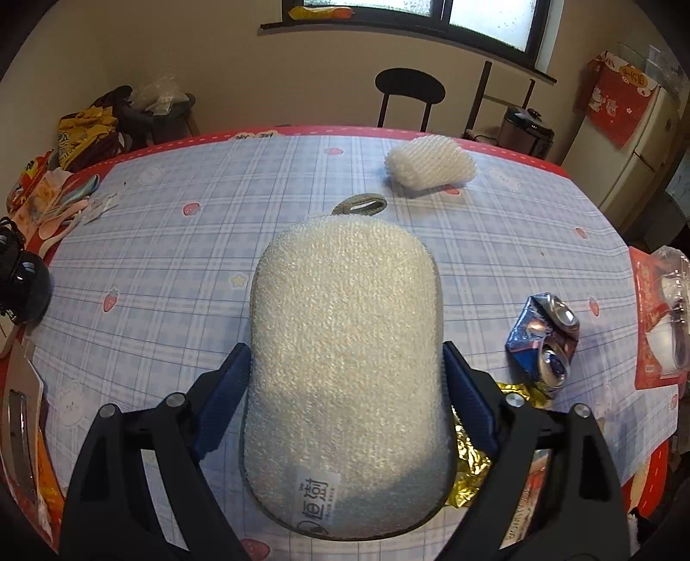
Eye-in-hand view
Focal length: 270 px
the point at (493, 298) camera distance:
24.4 cm
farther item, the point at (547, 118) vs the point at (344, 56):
The point at (547, 118)
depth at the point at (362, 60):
85.9 cm
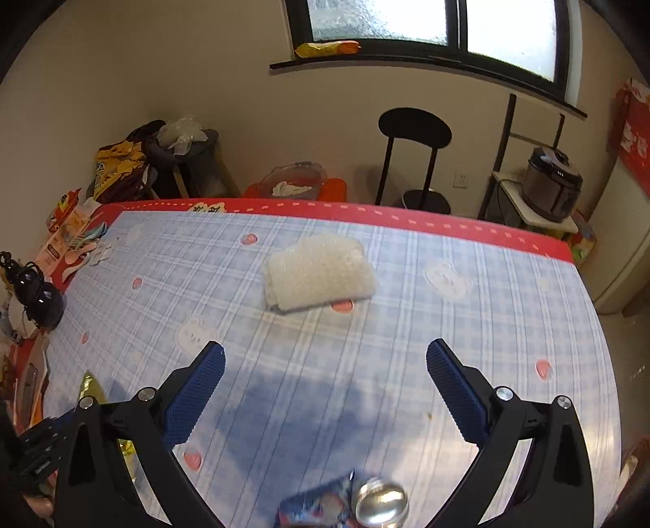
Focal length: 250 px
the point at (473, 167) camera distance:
101.0 cm
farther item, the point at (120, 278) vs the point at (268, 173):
The point at (268, 173)
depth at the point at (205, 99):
88.2 cm
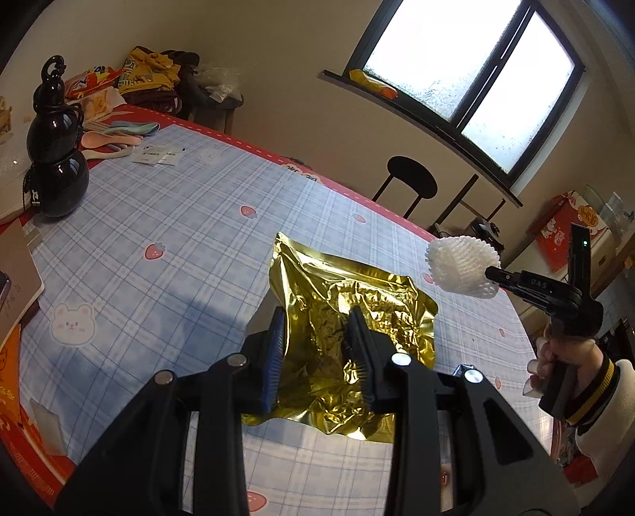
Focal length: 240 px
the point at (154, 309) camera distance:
21.0 cm
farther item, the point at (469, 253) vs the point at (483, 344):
The point at (483, 344)
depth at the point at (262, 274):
30.3 cm
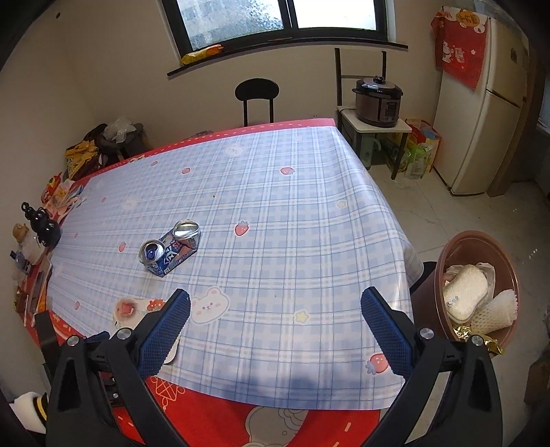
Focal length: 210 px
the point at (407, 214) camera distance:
114.0 cm
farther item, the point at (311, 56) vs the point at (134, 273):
The point at (311, 56)
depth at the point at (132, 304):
29.3 cm
